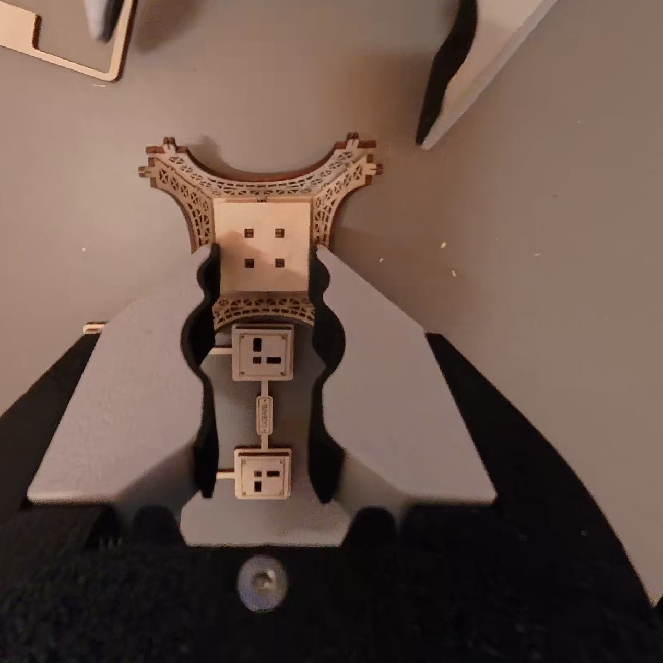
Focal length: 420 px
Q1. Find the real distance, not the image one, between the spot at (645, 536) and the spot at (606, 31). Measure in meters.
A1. Just about 0.228 m.

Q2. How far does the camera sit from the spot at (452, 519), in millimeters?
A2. Close to 67 mm.

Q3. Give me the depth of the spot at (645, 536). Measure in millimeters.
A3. Approximately 244 mm.

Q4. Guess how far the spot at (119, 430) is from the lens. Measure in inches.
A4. The spot at (119, 430) sits about 2.7 in away.

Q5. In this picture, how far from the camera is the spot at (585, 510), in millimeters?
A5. It's 71 mm away.

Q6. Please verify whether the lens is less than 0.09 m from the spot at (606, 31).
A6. No.

